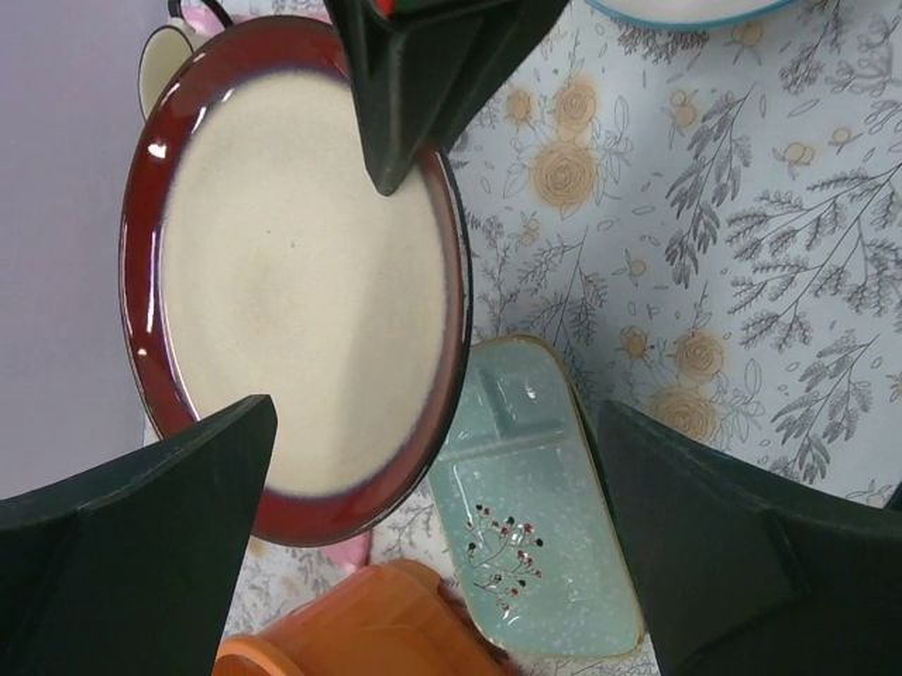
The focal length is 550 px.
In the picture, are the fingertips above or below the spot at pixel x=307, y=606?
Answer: Above
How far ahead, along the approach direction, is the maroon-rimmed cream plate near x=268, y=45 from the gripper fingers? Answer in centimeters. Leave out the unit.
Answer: 13.1
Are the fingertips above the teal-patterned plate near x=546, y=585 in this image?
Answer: Yes
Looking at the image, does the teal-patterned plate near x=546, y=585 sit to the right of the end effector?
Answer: Yes
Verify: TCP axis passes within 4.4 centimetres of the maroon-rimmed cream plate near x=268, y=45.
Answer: No
